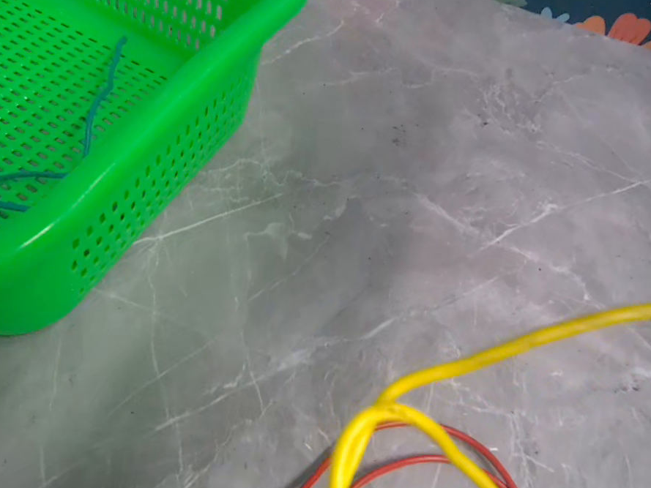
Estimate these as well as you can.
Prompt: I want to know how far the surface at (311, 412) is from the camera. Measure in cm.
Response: 22.6 centimetres

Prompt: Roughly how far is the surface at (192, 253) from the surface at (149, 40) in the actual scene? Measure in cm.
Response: 16.7 centimetres

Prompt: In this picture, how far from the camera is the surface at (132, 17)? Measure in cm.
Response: 34.8 centimetres

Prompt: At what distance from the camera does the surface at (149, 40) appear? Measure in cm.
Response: 35.1 centimetres

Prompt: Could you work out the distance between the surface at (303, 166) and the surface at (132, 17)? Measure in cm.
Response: 15.7 centimetres

